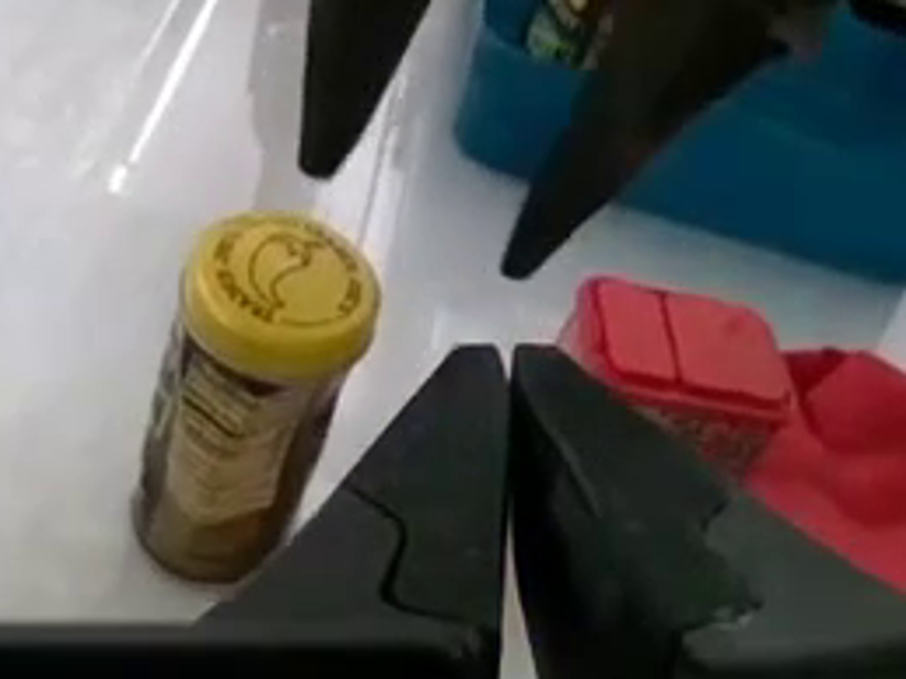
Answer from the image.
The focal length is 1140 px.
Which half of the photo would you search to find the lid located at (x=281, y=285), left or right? left
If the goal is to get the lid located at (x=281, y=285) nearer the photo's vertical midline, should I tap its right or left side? left
